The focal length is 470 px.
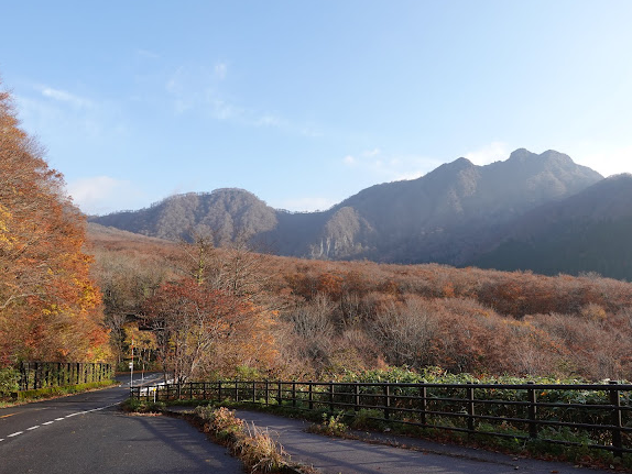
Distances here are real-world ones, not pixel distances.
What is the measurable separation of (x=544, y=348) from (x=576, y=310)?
29.9m

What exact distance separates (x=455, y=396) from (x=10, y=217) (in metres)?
20.4

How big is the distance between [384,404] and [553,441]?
413cm

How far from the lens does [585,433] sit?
24.6 ft

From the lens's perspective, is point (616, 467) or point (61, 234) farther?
point (61, 234)

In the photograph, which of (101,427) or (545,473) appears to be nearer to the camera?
(545,473)

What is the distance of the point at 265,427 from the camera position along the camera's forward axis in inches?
467

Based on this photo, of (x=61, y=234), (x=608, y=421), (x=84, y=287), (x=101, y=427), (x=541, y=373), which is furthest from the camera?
(x=84, y=287)

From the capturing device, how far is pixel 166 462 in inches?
328

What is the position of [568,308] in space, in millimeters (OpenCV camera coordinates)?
(33177, 9419, 60635)

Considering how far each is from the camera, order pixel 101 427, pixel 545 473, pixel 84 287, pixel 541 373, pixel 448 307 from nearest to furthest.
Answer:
1. pixel 545 473
2. pixel 101 427
3. pixel 541 373
4. pixel 84 287
5. pixel 448 307

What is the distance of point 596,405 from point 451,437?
2.98 m

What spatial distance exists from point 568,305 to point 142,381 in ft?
175

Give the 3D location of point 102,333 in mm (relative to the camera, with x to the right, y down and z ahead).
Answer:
(-19257, 8783, 42452)

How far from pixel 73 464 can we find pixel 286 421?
6.07m

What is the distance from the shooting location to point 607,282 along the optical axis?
69518 mm

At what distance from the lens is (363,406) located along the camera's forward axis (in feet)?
35.4

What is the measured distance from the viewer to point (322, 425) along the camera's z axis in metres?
11.2

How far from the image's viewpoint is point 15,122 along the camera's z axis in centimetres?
2526

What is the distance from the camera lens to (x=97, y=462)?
28.1 feet

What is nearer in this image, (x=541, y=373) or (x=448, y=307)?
(x=541, y=373)

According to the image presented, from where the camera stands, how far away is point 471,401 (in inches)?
325

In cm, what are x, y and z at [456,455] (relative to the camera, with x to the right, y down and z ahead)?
(224, 349, 736)
